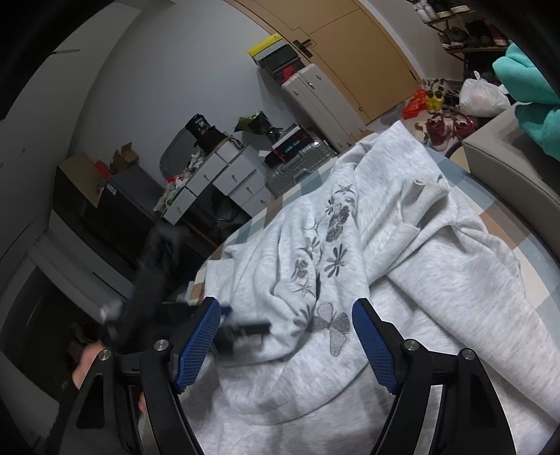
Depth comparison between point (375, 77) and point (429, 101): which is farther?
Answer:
point (375, 77)
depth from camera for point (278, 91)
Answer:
about 1.45m
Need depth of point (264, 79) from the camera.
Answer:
about 1.38m
